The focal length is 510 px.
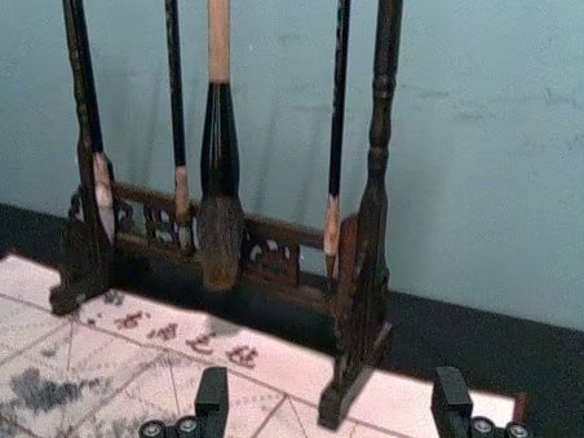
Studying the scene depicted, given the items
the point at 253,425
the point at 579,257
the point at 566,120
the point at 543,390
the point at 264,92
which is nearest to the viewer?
the point at 253,425

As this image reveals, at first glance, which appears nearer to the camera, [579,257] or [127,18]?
[579,257]

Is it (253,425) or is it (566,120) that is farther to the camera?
(566,120)

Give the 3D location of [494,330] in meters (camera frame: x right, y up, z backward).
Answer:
(0.162, -0.089, -0.401)

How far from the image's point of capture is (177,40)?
325mm

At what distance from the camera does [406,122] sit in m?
0.42

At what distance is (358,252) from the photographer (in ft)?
1.01

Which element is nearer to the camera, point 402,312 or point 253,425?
point 253,425

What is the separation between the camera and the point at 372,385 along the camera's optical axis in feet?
1.13

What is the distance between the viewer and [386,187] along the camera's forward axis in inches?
17.48

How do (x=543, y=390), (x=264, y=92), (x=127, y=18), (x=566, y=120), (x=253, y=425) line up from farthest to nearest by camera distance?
(x=127, y=18), (x=264, y=92), (x=566, y=120), (x=543, y=390), (x=253, y=425)

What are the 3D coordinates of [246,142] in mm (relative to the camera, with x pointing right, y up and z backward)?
(-43, 72, -487)

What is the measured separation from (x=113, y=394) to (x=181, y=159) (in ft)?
0.54

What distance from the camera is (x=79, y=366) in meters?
0.37

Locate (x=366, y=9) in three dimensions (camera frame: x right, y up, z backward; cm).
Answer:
(5.9, 16.6, -40.2)

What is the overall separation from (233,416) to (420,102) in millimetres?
276

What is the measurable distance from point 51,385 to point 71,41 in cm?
24.0

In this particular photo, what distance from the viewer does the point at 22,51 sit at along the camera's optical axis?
1.884ft

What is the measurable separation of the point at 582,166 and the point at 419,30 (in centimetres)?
16.2

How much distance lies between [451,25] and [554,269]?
211mm

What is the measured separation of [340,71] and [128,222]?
272 millimetres

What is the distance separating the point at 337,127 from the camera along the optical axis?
284 millimetres

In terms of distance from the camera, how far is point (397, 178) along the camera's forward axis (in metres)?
0.44
